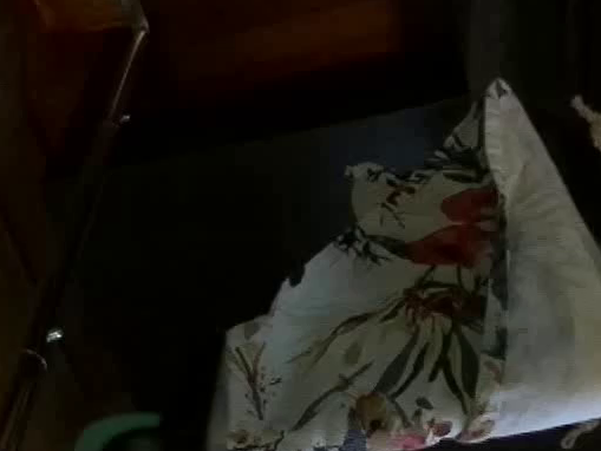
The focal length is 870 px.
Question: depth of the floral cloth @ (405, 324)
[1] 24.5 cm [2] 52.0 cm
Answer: 2

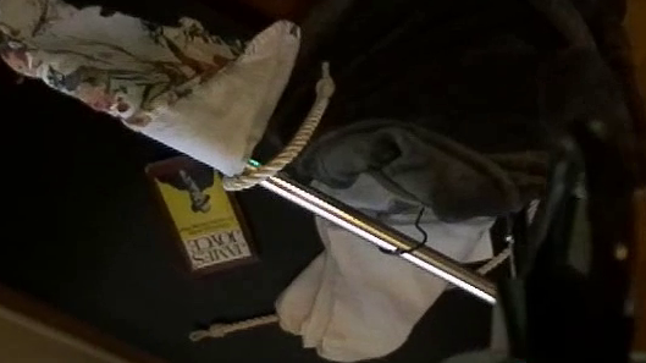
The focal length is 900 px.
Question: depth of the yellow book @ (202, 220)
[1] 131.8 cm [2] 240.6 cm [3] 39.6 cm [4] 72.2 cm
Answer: 1

